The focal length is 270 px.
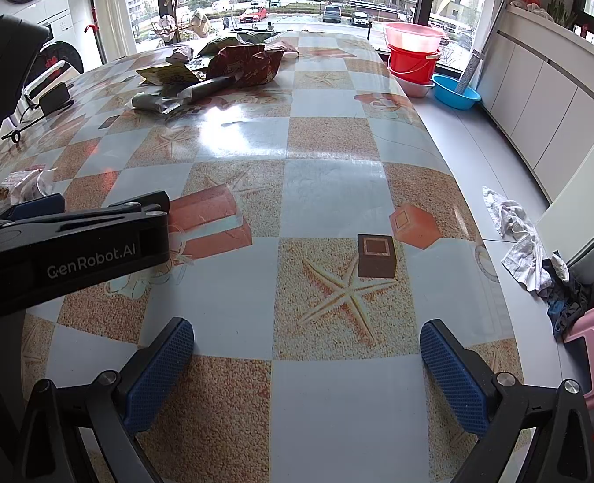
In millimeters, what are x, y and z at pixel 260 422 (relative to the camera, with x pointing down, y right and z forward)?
(73, -15, 91)

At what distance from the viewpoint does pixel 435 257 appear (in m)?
0.133

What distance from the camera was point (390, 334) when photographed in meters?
0.111

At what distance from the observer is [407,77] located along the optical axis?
1312 millimetres

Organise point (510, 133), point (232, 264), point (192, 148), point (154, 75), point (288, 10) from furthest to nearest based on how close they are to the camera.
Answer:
point (288, 10), point (510, 133), point (154, 75), point (192, 148), point (232, 264)

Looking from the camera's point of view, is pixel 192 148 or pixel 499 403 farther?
pixel 192 148

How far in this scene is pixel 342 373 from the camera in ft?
0.336

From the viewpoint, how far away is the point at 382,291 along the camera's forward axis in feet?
0.405

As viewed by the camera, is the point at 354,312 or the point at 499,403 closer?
the point at 499,403

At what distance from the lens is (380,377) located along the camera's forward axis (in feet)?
0.328

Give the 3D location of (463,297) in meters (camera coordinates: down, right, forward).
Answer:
(0.029, 0.085, 0.119)

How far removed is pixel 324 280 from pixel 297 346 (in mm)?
35

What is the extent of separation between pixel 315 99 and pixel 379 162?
10.9cm

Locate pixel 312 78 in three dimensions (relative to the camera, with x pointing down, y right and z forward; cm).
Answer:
(-18.6, 1.7, 27.1)

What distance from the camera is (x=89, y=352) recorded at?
102 millimetres

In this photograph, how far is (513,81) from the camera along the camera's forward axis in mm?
977

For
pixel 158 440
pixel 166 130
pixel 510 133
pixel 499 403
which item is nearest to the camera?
pixel 499 403

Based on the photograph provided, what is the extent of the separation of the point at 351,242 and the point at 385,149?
3.60 inches

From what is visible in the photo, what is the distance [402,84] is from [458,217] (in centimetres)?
160.0

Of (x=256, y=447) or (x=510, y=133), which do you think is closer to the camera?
(x=256, y=447)

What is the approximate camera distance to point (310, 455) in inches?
3.24

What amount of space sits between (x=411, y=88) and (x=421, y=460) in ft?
5.716

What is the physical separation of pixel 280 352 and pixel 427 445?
0.077m
